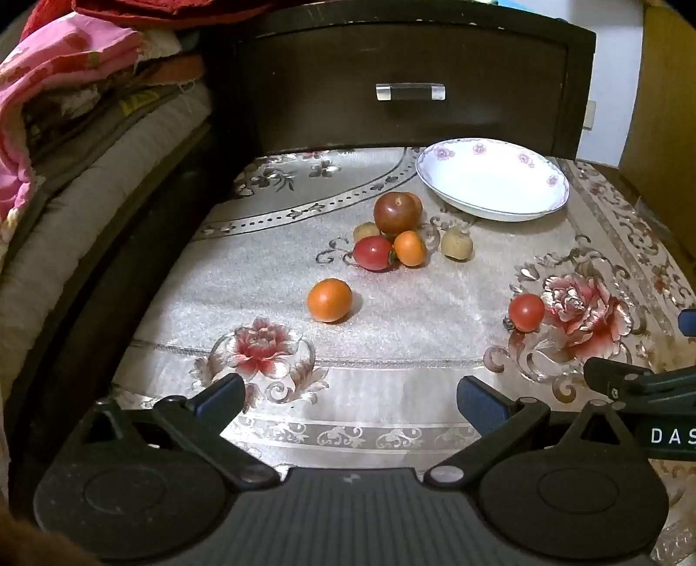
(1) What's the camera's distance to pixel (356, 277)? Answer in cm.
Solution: about 27.5 cm
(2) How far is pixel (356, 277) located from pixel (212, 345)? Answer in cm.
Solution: about 13.3 cm
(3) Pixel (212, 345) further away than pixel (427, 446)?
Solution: yes
